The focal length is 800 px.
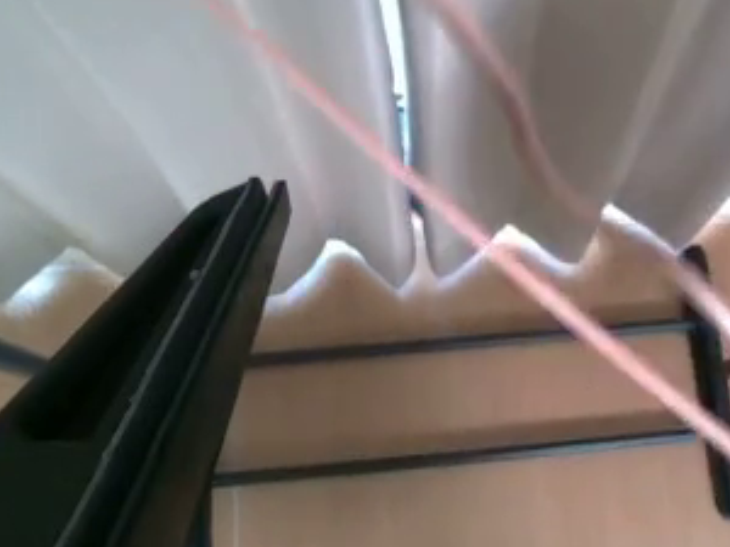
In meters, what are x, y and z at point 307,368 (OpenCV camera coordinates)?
(-0.078, 0.137, 1.213)

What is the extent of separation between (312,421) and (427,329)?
0.21 m

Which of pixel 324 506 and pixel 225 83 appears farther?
pixel 324 506

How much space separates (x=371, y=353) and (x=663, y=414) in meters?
0.44

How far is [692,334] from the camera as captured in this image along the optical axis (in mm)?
1157

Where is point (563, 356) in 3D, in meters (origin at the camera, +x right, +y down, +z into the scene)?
(0.299, 0.124, 1.179)

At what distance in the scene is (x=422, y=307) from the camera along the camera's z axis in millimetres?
1228

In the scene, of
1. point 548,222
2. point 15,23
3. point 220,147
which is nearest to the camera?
point 15,23

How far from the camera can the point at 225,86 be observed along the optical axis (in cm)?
70.3

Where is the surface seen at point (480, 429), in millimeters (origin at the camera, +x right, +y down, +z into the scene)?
(170, 225, 1160)

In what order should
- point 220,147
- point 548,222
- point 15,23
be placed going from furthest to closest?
1. point 548,222
2. point 220,147
3. point 15,23

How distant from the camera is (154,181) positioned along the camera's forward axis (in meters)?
0.91

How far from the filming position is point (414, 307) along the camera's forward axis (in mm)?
1229

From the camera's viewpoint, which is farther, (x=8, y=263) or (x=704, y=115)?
(x=8, y=263)

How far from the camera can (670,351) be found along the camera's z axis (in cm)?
116.4

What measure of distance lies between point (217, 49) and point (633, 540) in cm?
86.4

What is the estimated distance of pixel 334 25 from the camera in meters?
0.59

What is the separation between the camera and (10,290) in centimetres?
126.6

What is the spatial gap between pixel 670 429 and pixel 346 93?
74.7cm

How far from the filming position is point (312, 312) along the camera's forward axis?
1242 millimetres

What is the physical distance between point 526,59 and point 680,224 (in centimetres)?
53.0

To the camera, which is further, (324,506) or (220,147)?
(324,506)

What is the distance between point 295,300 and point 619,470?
0.54 meters
